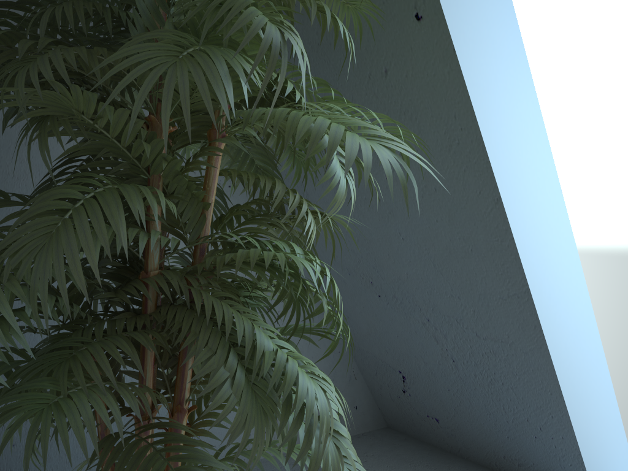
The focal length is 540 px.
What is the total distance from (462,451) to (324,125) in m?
2.34

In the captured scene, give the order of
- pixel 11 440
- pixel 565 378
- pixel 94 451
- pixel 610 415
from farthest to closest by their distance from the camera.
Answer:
pixel 610 415 > pixel 565 378 > pixel 11 440 > pixel 94 451

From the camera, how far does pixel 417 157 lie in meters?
1.18

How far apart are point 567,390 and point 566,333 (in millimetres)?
205

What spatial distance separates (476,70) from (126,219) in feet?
3.31

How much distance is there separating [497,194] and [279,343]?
98cm

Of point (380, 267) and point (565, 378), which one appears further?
point (380, 267)

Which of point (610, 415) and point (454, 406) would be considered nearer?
point (610, 415)

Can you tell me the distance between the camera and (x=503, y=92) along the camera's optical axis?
5.14 feet

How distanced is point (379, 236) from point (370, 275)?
249 millimetres

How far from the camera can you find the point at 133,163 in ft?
2.92

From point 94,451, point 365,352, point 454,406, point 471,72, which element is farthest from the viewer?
point 365,352

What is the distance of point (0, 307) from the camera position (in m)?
0.63

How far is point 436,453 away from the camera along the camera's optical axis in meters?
2.66

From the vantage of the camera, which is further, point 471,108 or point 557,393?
point 557,393

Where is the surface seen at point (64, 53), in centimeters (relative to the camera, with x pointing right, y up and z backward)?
(-32, 23, -69)

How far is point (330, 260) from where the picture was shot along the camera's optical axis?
2.41m

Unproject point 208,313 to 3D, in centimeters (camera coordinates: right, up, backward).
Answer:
(-16, -12, -83)

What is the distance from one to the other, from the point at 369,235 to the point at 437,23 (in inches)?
35.6

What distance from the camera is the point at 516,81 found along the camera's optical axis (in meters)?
1.61

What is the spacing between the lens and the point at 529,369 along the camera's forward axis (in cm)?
193

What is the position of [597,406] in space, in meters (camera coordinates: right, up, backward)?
(1.08, -0.66, -2.08)

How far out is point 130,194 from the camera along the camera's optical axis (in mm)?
753
